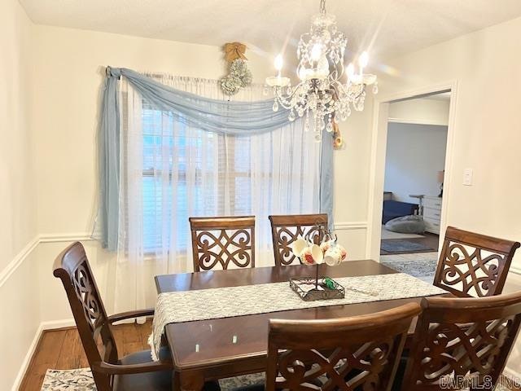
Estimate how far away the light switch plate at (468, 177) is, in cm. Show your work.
Opposite edges: (468, 168), (467, 185)
Physical size ≈ 12.8 cm
Apparent size = √((468 - 467)² + (185 - 168)²) = 17 px
Focal length ≈ 370 px
Depth = focal length × physical size / apparent size = 370 × 12.8 / 17 = 278.6 cm
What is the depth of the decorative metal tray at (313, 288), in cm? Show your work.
Opposite edges: (292, 290), (344, 287)
Physical size ≈ 25.7 cm
Apparent size = √((344 - 292)² + (290 - 287)²) = 52 px
Depth = focal length × physical size / apparent size = 370 × 25.7 / 52 = 182.9 cm
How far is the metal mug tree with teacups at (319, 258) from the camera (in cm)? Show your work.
Opposite edges: (326, 232), (326, 300)
Physical size ≈ 33.3 cm
Apparent size = 300 - 232 = 68 px
Depth = focal length × physical size / apparent size = 370 × 33.3 / 68 = 181.2 cm
